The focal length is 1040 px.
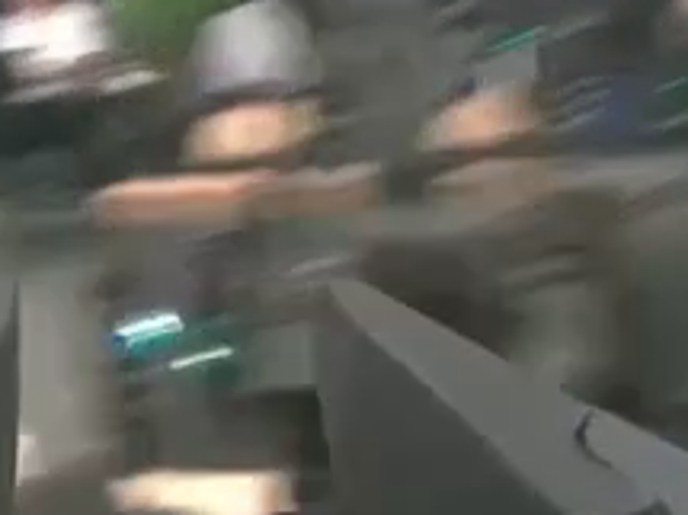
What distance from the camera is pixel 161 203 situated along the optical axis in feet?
6.19

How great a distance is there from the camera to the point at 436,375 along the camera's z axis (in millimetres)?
88

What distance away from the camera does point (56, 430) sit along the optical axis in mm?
2916

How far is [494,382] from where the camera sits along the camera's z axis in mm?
87

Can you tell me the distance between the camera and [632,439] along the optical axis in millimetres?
79

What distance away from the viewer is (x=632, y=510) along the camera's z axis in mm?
69

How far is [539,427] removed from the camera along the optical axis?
80 millimetres

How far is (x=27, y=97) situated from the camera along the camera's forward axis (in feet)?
14.05
